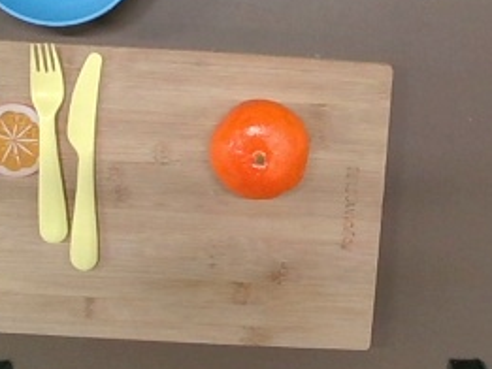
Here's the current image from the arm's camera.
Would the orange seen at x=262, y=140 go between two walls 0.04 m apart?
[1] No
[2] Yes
[1]
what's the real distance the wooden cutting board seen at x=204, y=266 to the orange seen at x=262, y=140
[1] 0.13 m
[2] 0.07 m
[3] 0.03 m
[1]
